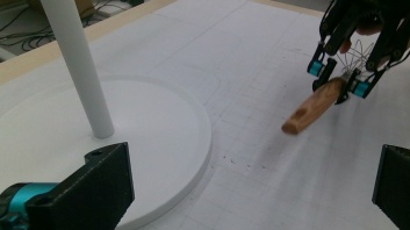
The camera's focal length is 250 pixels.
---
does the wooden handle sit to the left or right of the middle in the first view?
Right.
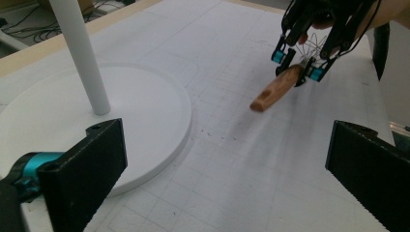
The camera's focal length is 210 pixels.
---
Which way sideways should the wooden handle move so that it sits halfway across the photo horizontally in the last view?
Left.
